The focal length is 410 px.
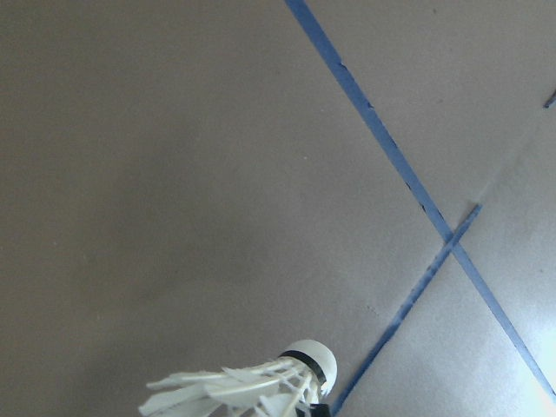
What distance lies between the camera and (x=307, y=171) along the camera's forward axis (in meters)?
0.24

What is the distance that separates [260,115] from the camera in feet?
0.71

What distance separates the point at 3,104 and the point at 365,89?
0.617ft

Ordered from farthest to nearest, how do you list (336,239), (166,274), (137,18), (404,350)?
1. (404,350)
2. (336,239)
3. (166,274)
4. (137,18)

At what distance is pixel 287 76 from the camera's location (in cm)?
22.1

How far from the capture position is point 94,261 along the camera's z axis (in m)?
0.19

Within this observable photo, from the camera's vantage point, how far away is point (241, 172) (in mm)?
218

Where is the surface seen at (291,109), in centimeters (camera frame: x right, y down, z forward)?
(0.8, -5.9, 22.6)

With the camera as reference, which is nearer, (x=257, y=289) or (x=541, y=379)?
(x=257, y=289)

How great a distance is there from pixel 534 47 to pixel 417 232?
187mm

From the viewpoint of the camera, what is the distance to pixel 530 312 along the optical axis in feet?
1.34

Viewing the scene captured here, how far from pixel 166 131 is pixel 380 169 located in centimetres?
14.2

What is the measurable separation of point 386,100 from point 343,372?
186mm

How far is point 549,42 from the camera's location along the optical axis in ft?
1.12

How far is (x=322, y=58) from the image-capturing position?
0.757 ft

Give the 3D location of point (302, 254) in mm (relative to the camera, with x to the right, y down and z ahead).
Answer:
(15, 24, 249)

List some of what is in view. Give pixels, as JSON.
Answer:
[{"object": "white feather shuttlecock", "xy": [261, 382]}]

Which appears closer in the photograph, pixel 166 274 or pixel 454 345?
pixel 166 274
